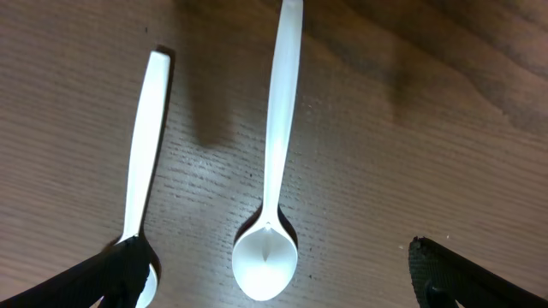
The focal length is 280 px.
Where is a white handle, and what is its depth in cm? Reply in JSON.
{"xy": [289, 26], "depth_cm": 11.4}
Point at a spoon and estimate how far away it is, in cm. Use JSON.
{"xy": [265, 255], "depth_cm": 15.2}
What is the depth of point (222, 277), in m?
0.169
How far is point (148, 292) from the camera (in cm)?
16.7
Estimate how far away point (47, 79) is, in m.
0.122
